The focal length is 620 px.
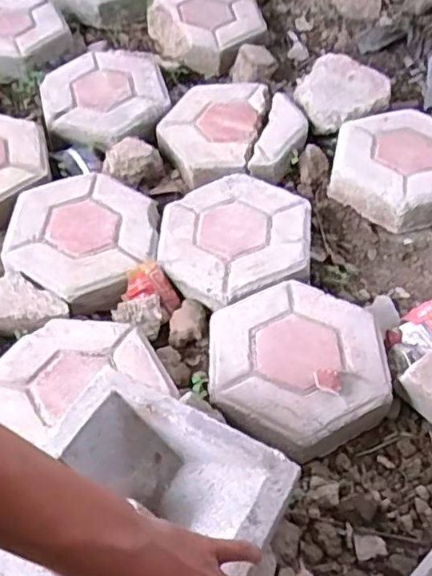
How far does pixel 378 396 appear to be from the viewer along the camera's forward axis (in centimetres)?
66.5

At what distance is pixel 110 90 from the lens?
3.365 feet

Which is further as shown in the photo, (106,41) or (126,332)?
(106,41)

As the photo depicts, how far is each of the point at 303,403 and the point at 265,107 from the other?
21.20 inches

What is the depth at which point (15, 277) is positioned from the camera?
77.9cm

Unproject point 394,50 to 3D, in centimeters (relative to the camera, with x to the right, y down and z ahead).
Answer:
(32.5, -43.3, 117.7)

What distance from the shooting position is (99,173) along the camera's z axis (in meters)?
0.916

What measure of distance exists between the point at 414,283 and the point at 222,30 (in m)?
0.603

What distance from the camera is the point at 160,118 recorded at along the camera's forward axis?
3.272 ft

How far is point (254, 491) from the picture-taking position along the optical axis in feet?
1.632

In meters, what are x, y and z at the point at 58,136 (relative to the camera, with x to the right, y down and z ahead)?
(-0.246, -0.236, 0.981)

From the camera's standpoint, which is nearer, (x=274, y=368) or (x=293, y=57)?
(x=274, y=368)

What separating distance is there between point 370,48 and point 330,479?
845 mm

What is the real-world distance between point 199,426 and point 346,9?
3.332 feet

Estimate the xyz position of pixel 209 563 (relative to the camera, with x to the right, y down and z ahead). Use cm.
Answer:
(-0.4, 18.3, 39.8)

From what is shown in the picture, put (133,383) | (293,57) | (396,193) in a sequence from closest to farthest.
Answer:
(133,383), (396,193), (293,57)

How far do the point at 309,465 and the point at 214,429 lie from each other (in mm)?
179

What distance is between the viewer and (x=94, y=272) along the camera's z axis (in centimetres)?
78.6

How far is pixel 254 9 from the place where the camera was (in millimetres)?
1212

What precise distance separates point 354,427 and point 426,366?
0.103 meters

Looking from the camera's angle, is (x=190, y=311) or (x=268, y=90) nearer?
(x=190, y=311)

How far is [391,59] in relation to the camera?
3.831ft

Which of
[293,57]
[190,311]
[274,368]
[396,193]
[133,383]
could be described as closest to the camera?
[133,383]
